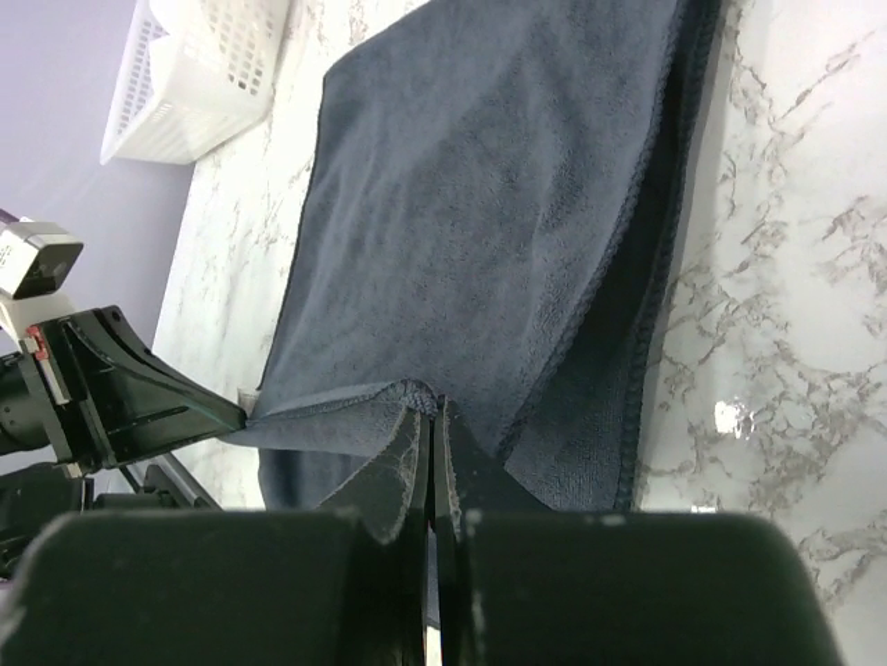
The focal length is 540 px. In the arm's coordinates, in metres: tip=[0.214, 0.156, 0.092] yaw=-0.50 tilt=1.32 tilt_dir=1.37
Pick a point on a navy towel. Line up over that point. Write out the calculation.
Navy towel: pixel (513, 208)
Where the gripper would land: (598, 434)
Error right in the picture ≈ -0.034 m
Error up in the picture ≈ 0.110 m
Picture right, in the arm's axes = (cos(yaw), sin(yaw)) = (cos(-0.50), sin(-0.50)) = (0.878, -0.479)
Picture up, in the arm's axes = (-sin(yaw), cos(yaw)) = (0.479, 0.878)
Move = error right * picture right + error up * picture up = -0.034 * (0.878, -0.479) + 0.110 * (0.479, 0.878) = (0.023, 0.113) m
New position = tip + move = (0.214, 0.156) + (0.023, 0.113) = (0.237, 0.269) m
Length of the move = sqrt(0.023^2 + 0.113^2) = 0.115 m
Lined up before moving (within 0.02 m)? 0.115 >= 0.02, so no
